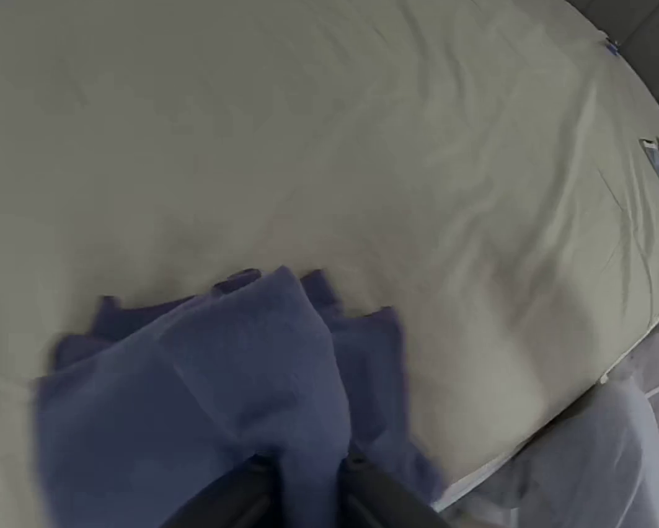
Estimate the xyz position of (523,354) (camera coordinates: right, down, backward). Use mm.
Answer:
(149, 66, -237)

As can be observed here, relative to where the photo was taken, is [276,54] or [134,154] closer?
[134,154]

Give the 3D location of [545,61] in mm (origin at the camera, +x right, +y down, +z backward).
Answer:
(356, -339, -451)

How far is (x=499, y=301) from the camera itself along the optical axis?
0.817 feet

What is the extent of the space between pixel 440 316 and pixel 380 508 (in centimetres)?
18.0

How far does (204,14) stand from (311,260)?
0.337 metres

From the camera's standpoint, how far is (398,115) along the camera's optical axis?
306 millimetres

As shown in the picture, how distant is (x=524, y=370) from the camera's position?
232 millimetres

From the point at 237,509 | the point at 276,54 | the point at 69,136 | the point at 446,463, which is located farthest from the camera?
the point at 276,54

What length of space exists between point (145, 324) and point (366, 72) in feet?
0.999

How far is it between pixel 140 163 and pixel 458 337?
0.263 meters

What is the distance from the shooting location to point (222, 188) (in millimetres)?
238

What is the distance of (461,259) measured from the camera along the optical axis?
256mm

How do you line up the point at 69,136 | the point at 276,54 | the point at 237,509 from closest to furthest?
the point at 237,509 < the point at 69,136 < the point at 276,54

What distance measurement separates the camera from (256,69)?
297 mm

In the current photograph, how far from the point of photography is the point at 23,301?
0.175 metres

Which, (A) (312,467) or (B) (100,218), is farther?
(B) (100,218)

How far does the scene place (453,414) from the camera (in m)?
0.207

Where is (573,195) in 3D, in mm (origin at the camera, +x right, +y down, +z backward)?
(269, -81, -328)

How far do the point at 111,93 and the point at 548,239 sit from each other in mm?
422

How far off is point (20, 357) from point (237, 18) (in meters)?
0.393

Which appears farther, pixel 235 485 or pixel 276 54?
pixel 276 54

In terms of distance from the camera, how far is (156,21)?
315 mm
